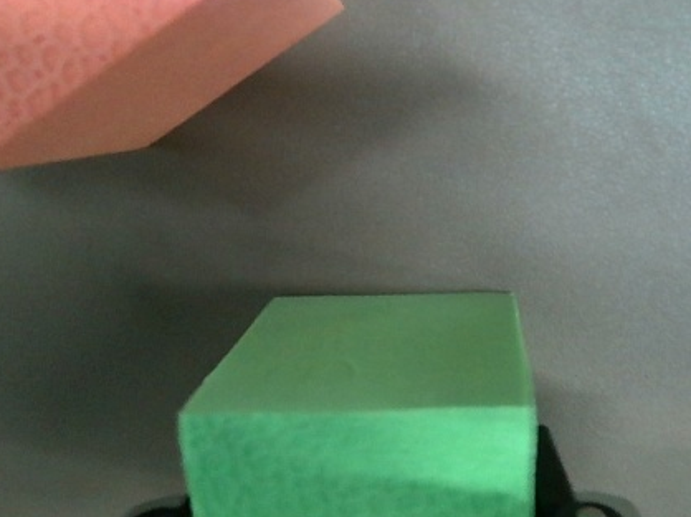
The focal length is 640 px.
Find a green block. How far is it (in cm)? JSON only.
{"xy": [357, 443], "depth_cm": 9.9}
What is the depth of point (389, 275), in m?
0.160
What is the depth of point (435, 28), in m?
0.149
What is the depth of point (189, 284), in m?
0.163
